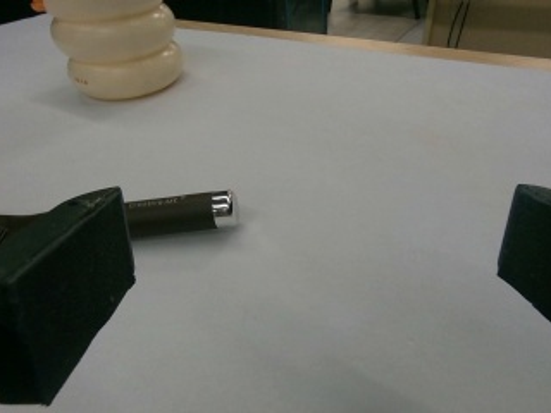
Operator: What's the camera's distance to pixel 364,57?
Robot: About 380 millimetres
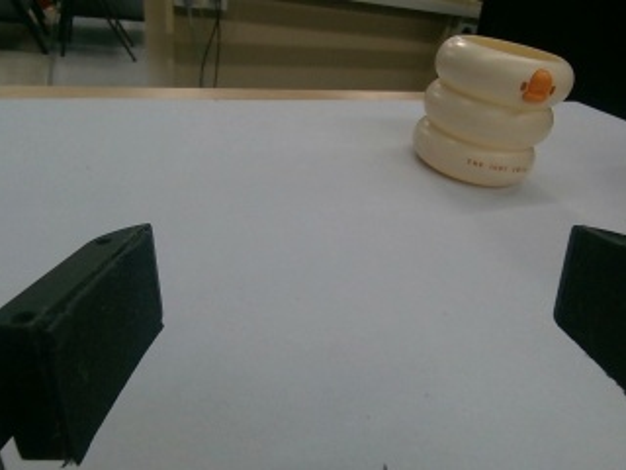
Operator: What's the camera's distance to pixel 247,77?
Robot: About 1621 millimetres
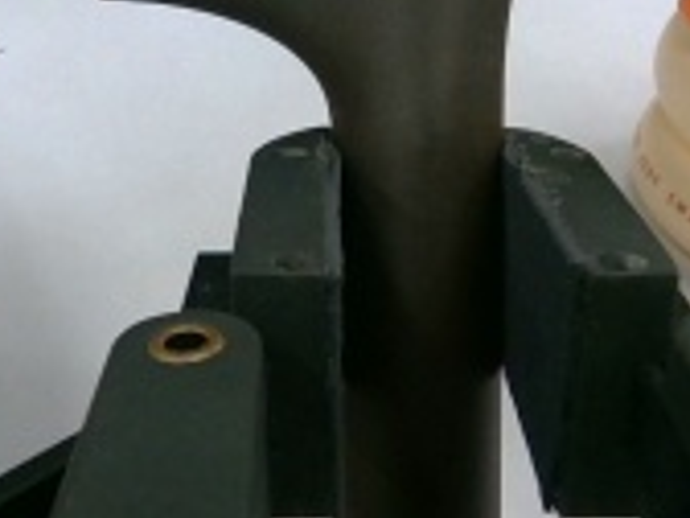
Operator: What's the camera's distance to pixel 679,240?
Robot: About 265 millimetres
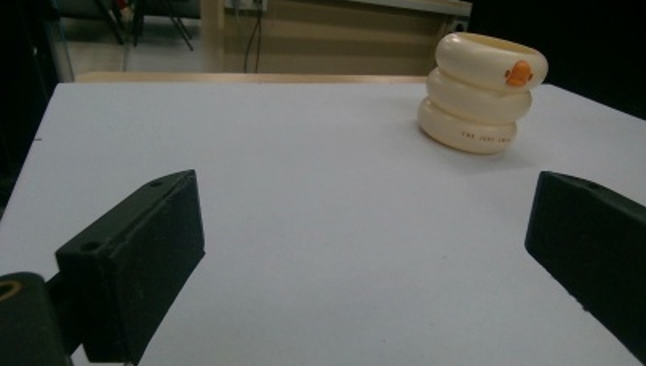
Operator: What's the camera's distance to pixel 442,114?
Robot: About 341 millimetres
